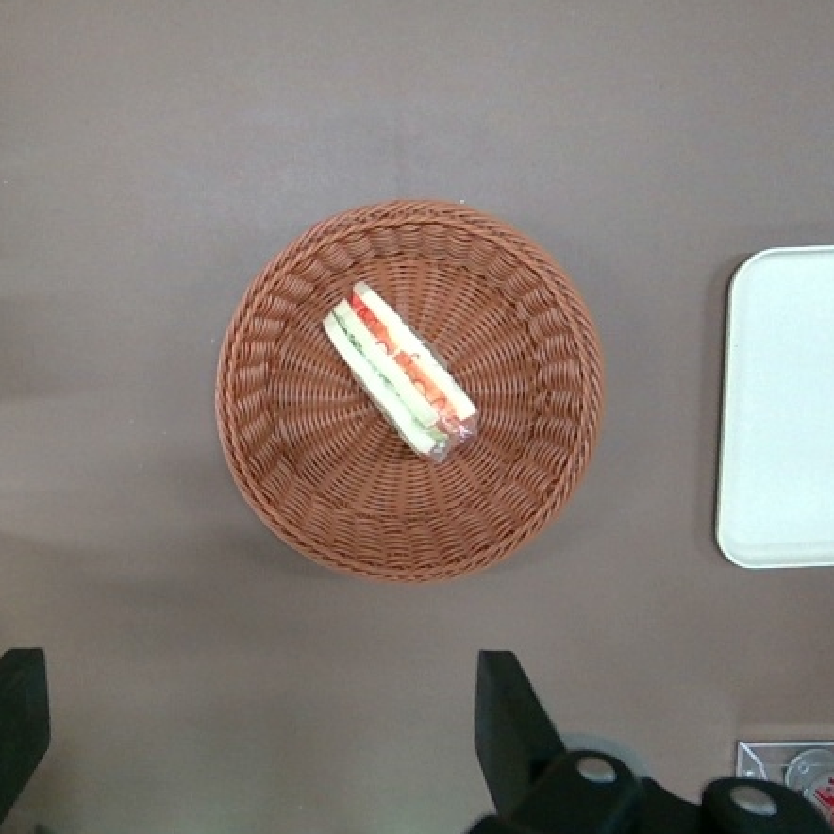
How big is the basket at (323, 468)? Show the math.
Physical size: about 28.8 cm
Edges: (217, 390), (600, 390)
Apparent size = 600 - 217 = 383 px
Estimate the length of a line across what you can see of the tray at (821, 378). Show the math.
Physical size: about 26.5 cm
Edges: (818, 248), (818, 565)
Apparent size = 565 - 248 = 317 px
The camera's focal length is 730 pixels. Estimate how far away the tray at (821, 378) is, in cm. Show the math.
Depth = focal length * physical size / apparent size = 730 * 26.5 / 317 = 61.0 cm
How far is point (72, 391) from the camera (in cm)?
61.7
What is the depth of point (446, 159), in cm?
57.2
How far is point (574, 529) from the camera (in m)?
0.625
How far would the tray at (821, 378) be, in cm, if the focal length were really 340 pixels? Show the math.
Depth = focal length * physical size / apparent size = 340 * 26.5 / 317 = 28.4 cm
